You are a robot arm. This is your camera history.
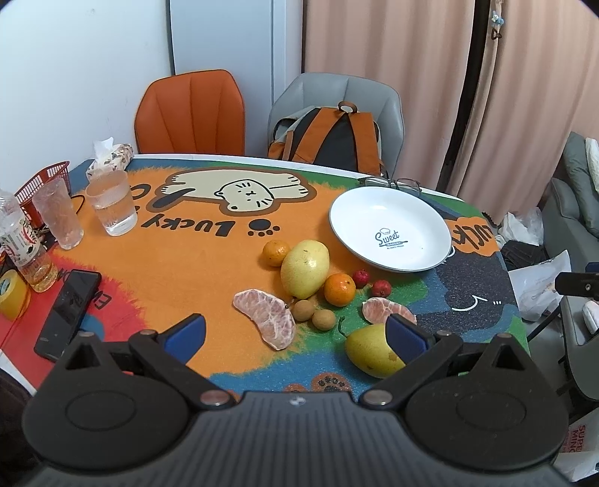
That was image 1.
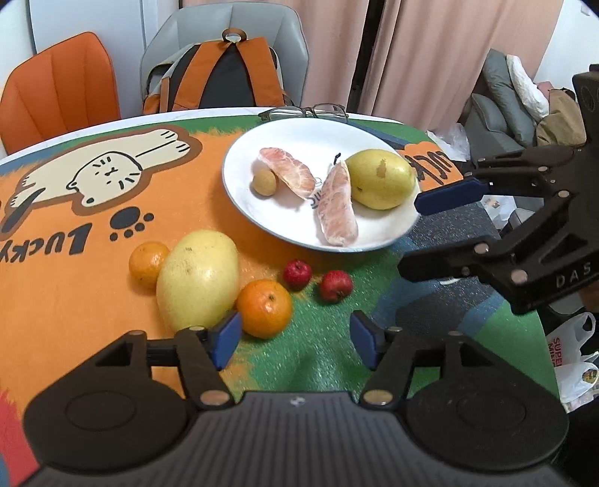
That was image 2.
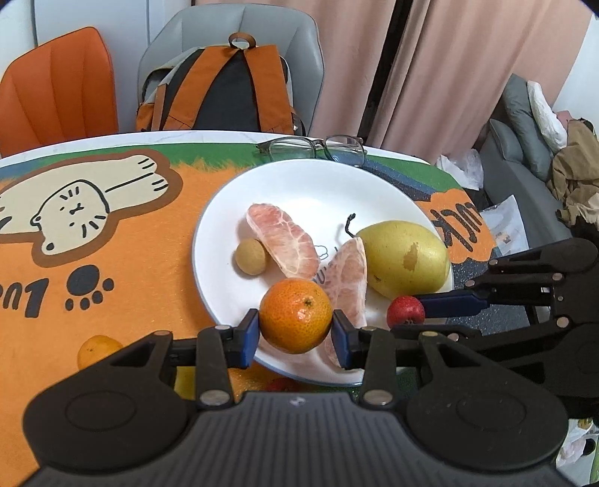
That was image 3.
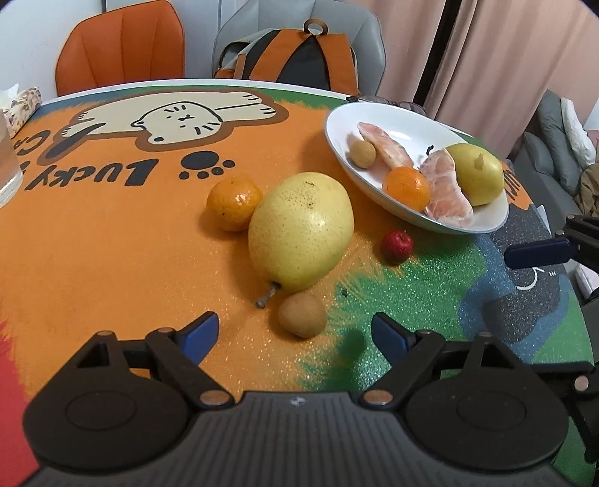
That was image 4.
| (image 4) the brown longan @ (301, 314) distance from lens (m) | 0.147 |
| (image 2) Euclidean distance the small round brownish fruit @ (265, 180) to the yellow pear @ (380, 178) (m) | 0.111 |
